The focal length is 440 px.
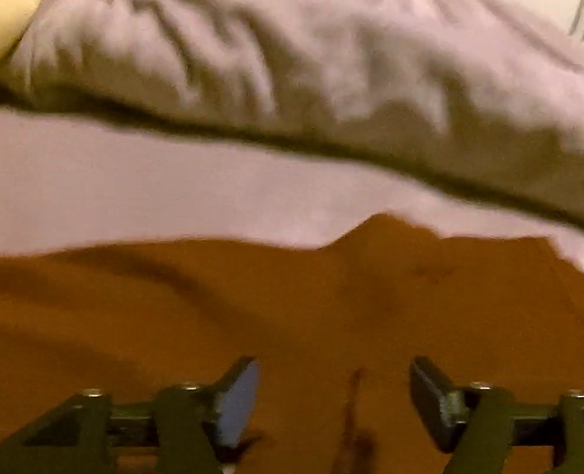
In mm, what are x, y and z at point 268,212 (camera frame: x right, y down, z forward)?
(-16, -17, 312)

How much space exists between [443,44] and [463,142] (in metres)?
0.090

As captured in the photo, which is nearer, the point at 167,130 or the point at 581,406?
the point at 581,406

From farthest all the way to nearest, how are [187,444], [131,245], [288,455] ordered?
[131,245]
[288,455]
[187,444]

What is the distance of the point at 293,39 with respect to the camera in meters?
0.354

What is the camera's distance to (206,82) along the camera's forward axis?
1.195 feet

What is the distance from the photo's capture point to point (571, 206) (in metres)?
0.352

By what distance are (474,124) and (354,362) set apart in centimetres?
24.2

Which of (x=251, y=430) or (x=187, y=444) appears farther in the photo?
(x=251, y=430)

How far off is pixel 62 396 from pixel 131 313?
0.185ft

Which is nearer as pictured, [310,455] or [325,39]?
[310,455]

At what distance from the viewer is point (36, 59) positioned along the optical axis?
365 mm

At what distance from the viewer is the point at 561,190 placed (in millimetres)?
347

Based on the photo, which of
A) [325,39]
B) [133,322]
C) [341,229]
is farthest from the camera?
[325,39]

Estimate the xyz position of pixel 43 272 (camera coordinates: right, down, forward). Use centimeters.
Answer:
(-13.9, 1.8, 21.8)

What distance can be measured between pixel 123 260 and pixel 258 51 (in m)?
0.228

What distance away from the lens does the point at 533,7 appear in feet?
5.048

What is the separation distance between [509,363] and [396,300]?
7.4cm

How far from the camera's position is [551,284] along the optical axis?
0.268 meters

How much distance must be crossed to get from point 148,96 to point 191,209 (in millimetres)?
145

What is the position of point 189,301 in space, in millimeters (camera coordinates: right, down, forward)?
(-52, 32, 217)

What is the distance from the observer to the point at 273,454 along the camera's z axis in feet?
0.521

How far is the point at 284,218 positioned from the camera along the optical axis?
309 millimetres
